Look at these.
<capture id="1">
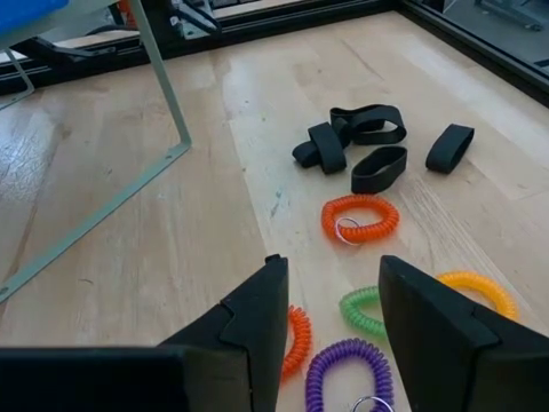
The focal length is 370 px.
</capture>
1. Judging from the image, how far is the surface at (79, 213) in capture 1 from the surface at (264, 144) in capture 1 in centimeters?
17.7 cm
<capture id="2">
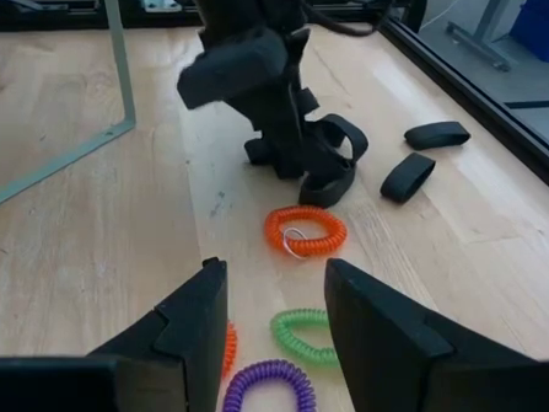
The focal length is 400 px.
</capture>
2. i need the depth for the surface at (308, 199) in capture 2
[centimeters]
30.6 cm
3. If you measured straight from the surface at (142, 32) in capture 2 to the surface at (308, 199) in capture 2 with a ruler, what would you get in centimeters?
37.3 cm
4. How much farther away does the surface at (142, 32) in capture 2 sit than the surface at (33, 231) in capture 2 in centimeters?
26.0 cm
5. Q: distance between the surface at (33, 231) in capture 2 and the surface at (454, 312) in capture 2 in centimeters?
28.1 cm
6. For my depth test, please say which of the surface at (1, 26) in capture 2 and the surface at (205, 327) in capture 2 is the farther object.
The surface at (1, 26) in capture 2
